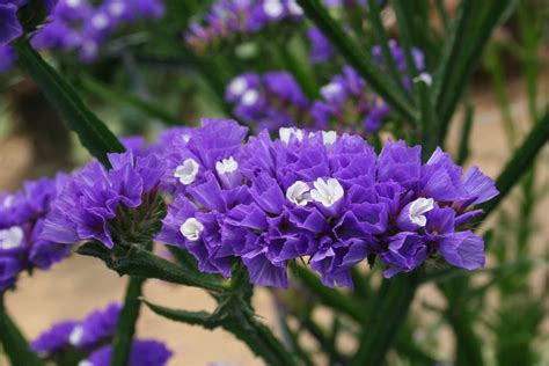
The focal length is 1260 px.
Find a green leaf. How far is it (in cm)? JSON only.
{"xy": [151, 266], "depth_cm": 26.8}
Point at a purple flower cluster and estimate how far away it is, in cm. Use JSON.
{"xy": [317, 203], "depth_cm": 24.1}
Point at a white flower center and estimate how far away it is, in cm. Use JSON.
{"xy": [327, 191], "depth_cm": 24.2}
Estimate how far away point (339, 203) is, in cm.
24.1
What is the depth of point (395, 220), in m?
0.243
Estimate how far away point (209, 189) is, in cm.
25.4
